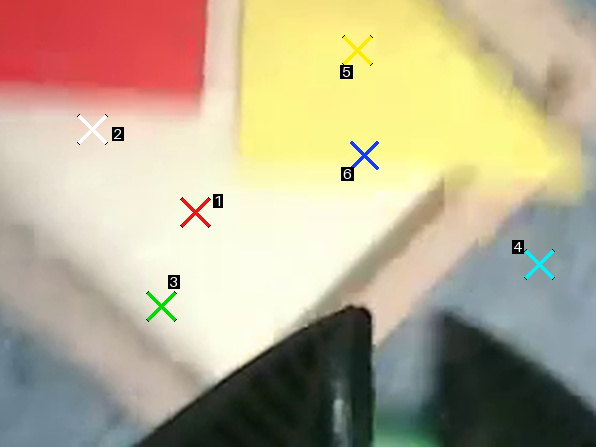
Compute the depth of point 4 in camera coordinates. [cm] 20.2 centimeters
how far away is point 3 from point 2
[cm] 3.9 centimeters
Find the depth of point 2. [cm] 20.0 centimeters
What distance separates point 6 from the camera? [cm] 19.6 centimeters
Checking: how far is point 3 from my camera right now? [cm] 20.7 centimeters
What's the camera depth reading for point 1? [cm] 20.2 centimeters
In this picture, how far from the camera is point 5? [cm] 18.9 centimeters
